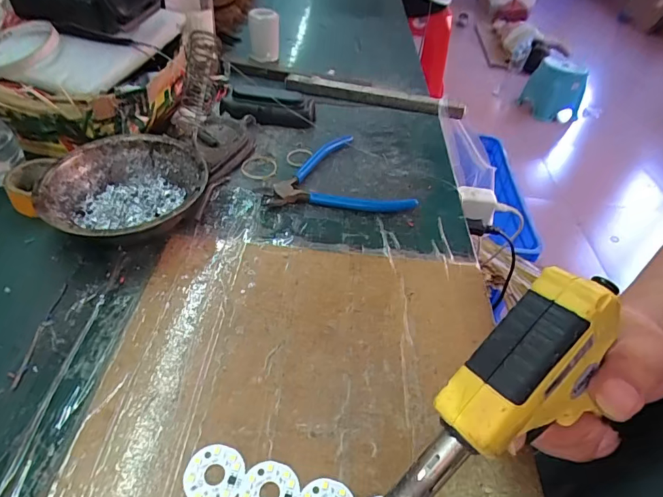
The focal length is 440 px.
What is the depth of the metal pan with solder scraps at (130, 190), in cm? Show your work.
Edge pixels: (34, 188), (205, 188)
Real size parallel to the image plane ~ 14.2 cm
Size in pixels = 205 - 34 = 171 px
Depth = focal length * real size / size in pixels = 440 * 14.2 / 171 = 36.5 cm
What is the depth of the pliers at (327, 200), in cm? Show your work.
Edge pixels: (272, 190), (416, 199)
Real size parallel to the image plane ~ 14.9 cm
Size in pixels = sqrt((416 - 272)**2 + (199 - 190)**2) = 144 px
Depth = focal length * real size / size in pixels = 440 * 14.9 / 144 = 45.5 cm
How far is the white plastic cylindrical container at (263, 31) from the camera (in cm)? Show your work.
Edge pixels: (263, 7), (265, 62)
Real size parallel to the image plane ~ 8.0 cm
Size in pixels = sqrt((265 - 263)**2 + (62 - 7)**2) = 55 px
Depth = focal length * real size / size in pixels = 440 * 8.0 / 55 = 64.0 cm
